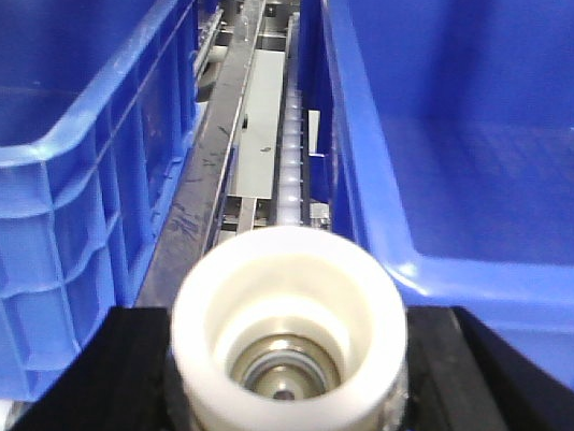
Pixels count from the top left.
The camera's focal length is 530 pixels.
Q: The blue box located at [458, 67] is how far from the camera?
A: approximately 59.4 cm
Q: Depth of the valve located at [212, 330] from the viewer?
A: approximately 9.4 cm
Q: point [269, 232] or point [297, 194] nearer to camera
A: point [269, 232]
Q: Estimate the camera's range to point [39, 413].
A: approximately 7.7 cm
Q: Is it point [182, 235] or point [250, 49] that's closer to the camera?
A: point [182, 235]
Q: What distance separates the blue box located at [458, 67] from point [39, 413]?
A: approximately 59.8 cm
